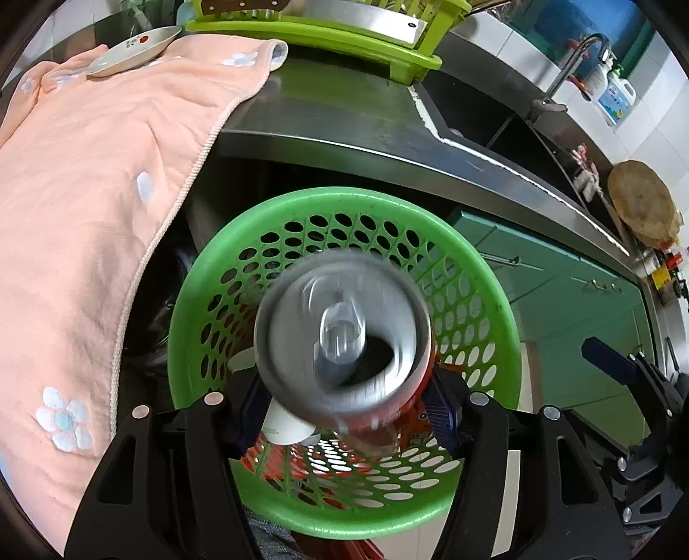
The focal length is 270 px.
- please estimate depth for the surface at (573, 259)
(a) 36.9 cm
(b) 16.8 cm
- (a)
- From the camera's point of view, is the surface at (199, 148) more than 40 cm away?
(a) No
(b) Yes
- (a)
- What depth does the camera see the surface at (495, 232) at?
(a) 18.7 cm
(b) 31.1 cm
(c) 51.8 cm
- (b)
